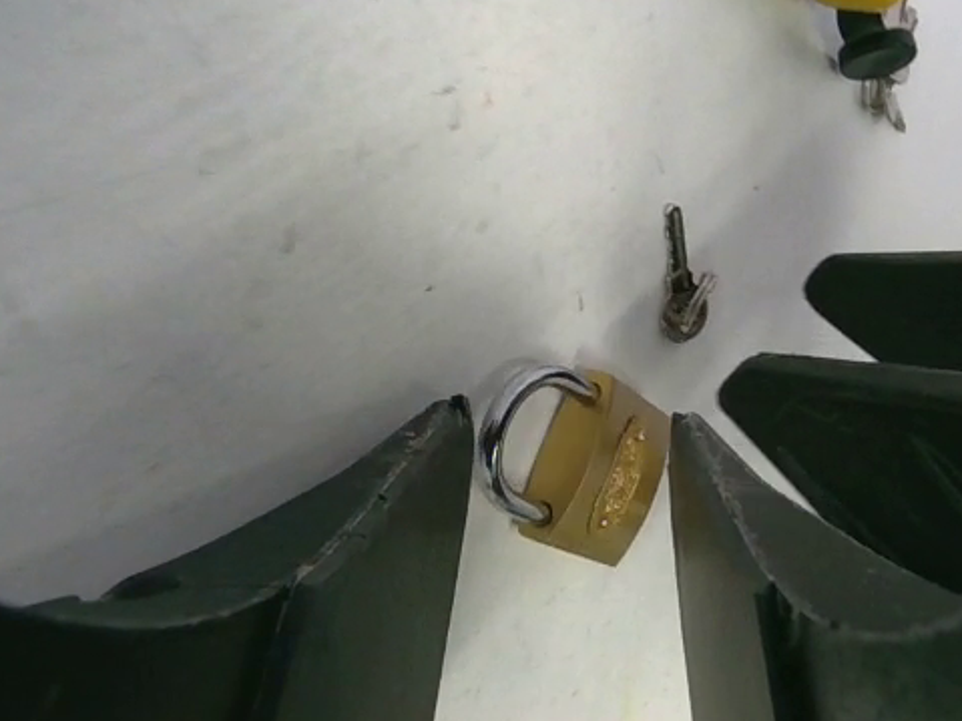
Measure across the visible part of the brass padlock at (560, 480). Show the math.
Real size ≈ 3.6 cm
Edge pixels: (541, 540), (597, 372)
Apparent size = √((597 − 541)² + (540 − 372)²) = 177 px
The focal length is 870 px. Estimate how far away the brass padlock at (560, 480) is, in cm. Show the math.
Depth = focal length × real size ÷ apparent size = 870 × 3.6 ÷ 177 = 17.7 cm
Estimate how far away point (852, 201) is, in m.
0.297
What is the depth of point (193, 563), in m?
0.081
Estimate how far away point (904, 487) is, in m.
0.151
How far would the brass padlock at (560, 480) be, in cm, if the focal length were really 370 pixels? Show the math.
Depth = focal length × real size ÷ apparent size = 370 × 3.6 ÷ 177 = 7.5 cm
